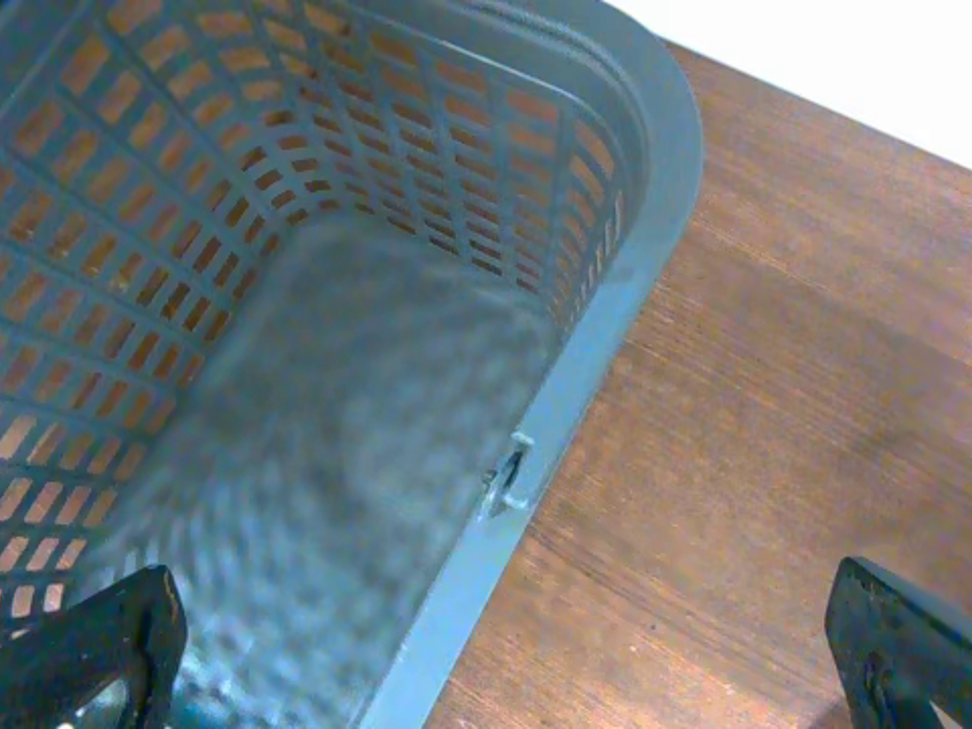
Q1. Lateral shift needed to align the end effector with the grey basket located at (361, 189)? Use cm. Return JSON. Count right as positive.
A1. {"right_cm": -11}

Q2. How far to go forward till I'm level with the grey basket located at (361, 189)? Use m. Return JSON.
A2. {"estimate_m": 0.40}

